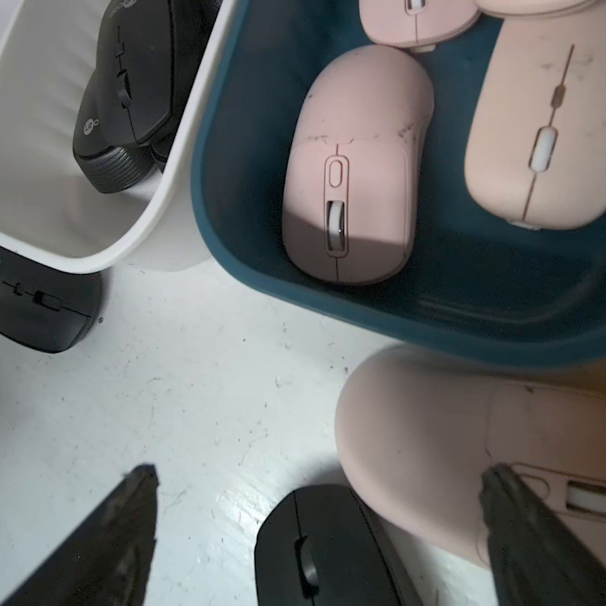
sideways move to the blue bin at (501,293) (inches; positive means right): +3
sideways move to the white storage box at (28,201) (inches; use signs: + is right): -7
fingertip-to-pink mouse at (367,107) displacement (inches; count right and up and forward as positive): [+1, +2, +5]
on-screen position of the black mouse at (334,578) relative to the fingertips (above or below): below
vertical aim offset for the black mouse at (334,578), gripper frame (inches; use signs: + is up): -3
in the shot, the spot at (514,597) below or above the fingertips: below
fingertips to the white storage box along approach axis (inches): 7
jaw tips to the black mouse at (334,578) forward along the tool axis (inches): 1
